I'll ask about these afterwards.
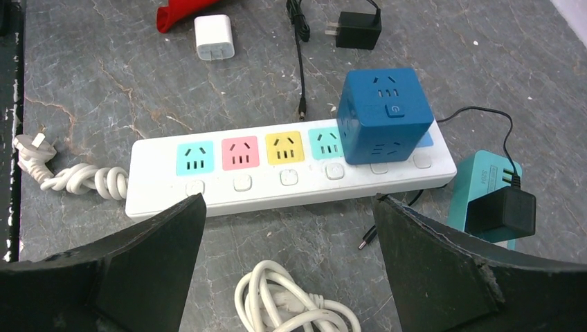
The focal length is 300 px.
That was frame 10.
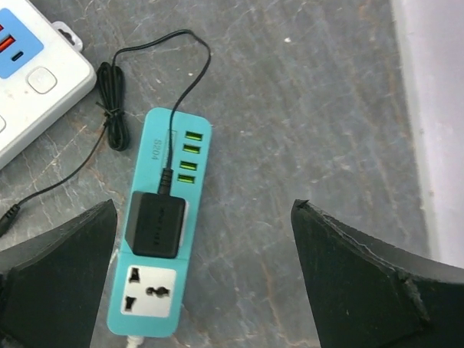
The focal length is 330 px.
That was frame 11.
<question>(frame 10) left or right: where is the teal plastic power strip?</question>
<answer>right</answer>
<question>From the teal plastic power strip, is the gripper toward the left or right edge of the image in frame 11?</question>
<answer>right</answer>
